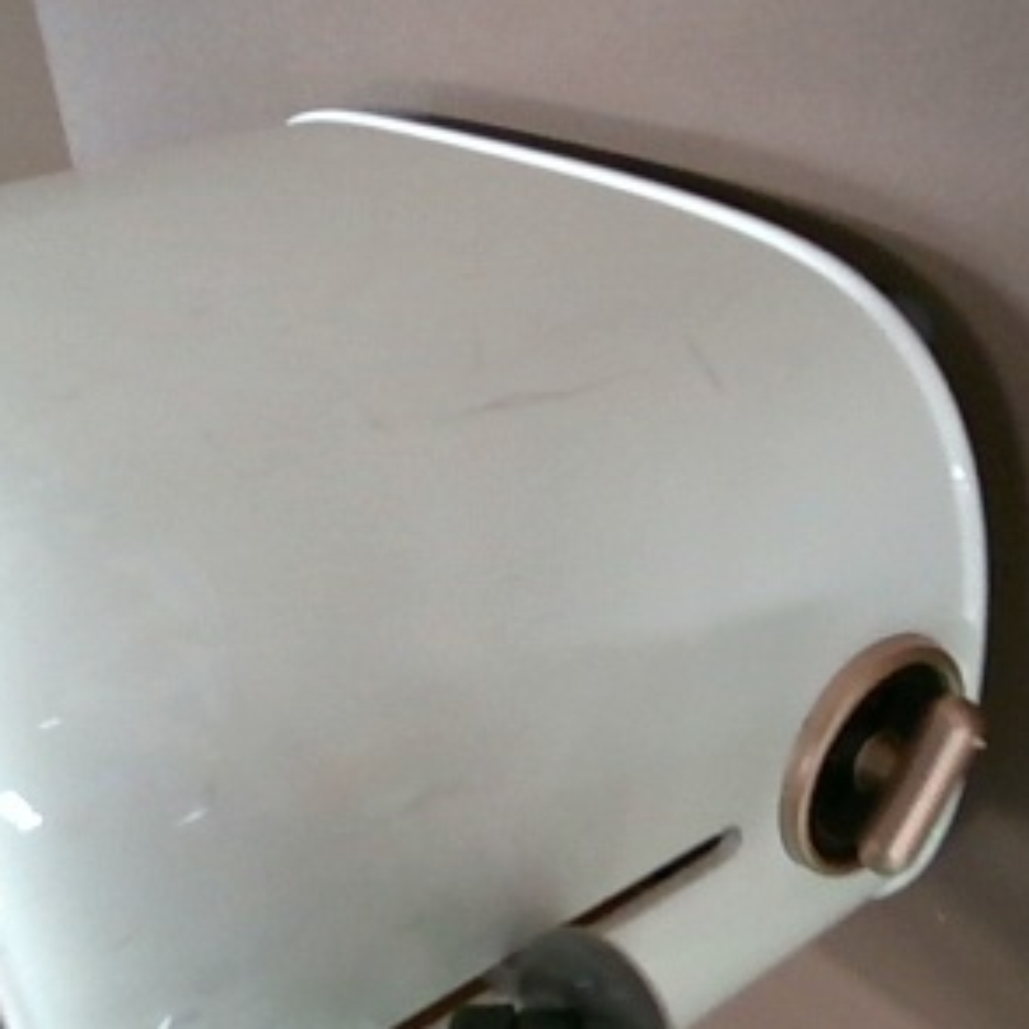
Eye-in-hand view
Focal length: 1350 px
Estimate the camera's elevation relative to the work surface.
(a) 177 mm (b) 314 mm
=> (a) 177 mm
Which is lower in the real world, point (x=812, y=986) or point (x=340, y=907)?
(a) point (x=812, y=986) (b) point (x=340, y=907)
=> (a) point (x=812, y=986)
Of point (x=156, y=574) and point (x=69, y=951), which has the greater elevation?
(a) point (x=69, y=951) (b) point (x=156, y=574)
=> (a) point (x=69, y=951)
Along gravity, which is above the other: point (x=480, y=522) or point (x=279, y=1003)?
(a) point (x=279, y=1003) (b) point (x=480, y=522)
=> (a) point (x=279, y=1003)
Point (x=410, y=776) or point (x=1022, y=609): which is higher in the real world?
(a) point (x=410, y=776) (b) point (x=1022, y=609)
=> (a) point (x=410, y=776)
